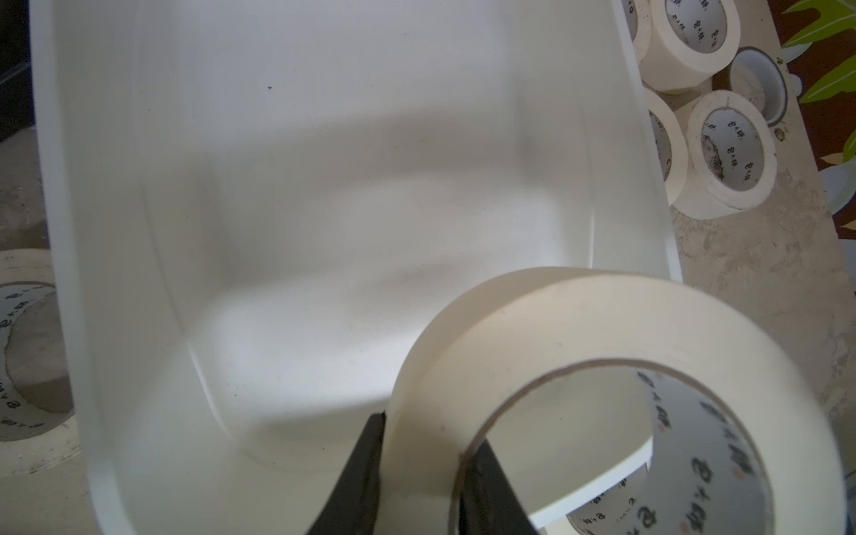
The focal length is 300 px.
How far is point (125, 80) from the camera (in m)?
0.173
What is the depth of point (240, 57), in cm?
23.7
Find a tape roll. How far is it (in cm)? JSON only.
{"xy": [729, 140], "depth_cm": 32.9}
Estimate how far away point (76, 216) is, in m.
0.131
